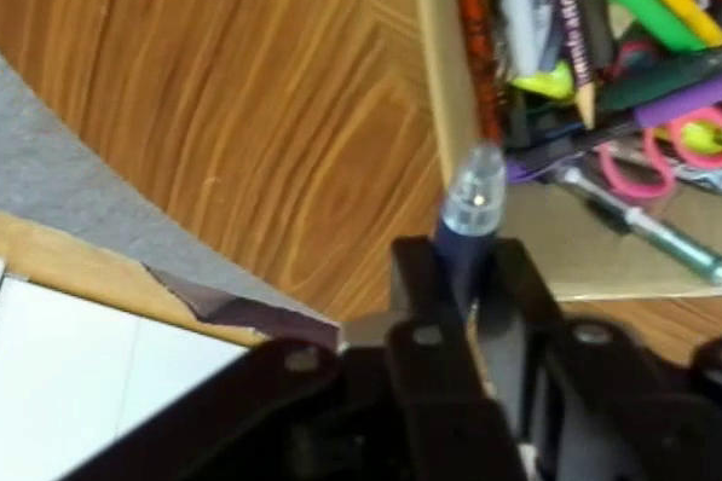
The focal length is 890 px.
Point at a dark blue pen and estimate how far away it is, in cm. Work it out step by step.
Pixel: (473, 197)
Opposite edges: (439, 217), (495, 235)
Apparent span = √((495 − 439)² + (235 − 217)²) = 59 px
Physical span ≈ 1.0 cm
Depth = focal length × physical span ÷ apparent span = 890 × 1.0 ÷ 59 = 15.1 cm
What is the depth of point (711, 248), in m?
0.360
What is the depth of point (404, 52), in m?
0.401
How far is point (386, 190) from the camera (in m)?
0.479
